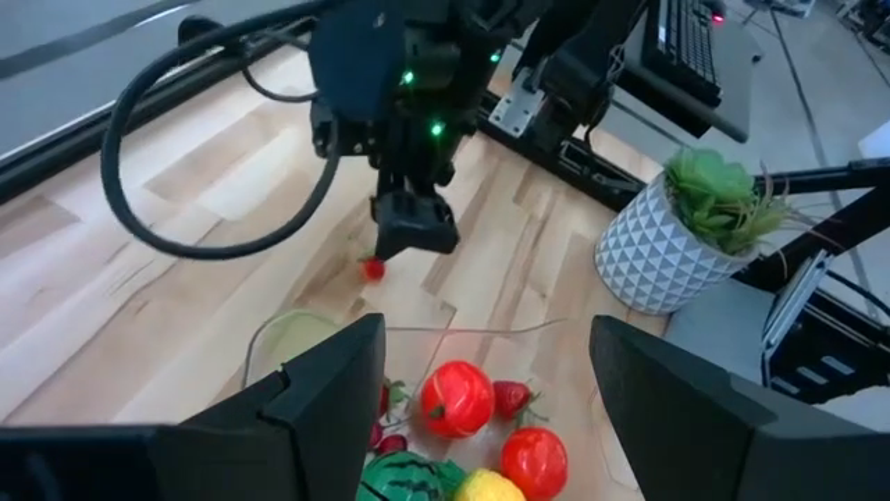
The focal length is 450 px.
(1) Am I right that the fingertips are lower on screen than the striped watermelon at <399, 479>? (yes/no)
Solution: No.
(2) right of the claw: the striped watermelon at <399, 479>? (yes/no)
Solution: no
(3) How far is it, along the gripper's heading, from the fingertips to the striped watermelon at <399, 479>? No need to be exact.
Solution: About 12 centimetres, forward only.
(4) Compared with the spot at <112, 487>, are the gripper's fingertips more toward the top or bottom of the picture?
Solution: The gripper's fingertips are closer to the top edge than the spot at <112, 487>.
